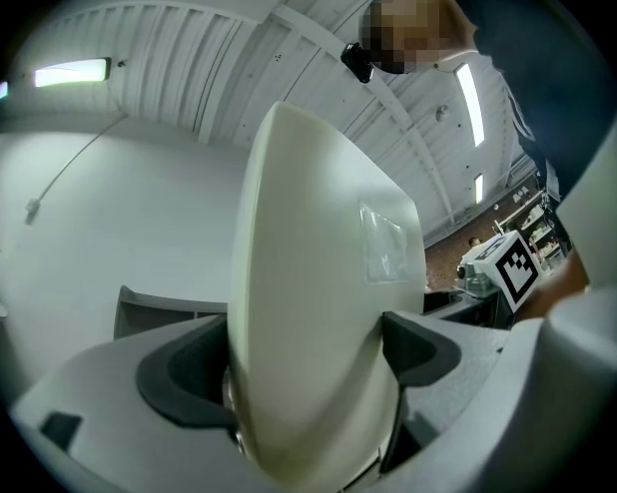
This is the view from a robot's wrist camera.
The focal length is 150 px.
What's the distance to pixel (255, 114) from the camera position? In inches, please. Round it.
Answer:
45 in.
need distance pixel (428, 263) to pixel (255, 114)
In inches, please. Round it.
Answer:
222 in.
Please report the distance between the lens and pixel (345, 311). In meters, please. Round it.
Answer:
0.10 m.
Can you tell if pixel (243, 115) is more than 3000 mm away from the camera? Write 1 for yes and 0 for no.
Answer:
0
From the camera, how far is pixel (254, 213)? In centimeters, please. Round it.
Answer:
8 cm.
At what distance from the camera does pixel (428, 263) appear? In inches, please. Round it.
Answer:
161 in.
